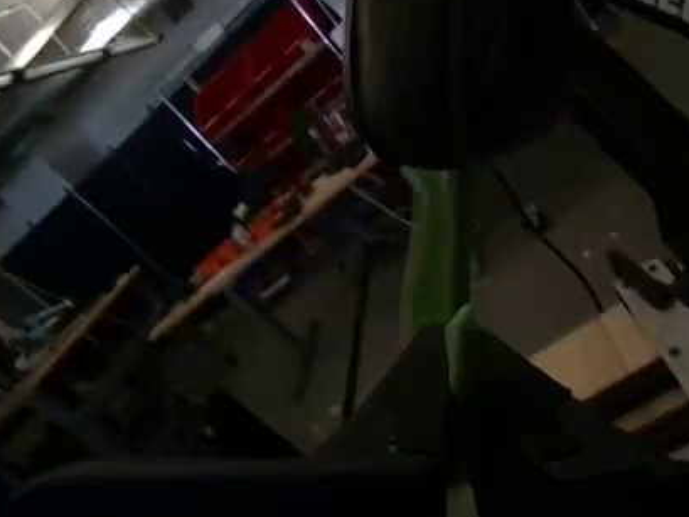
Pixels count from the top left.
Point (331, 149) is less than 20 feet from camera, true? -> yes
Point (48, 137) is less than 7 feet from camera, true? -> no
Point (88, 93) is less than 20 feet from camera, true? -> yes
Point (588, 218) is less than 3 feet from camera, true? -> no
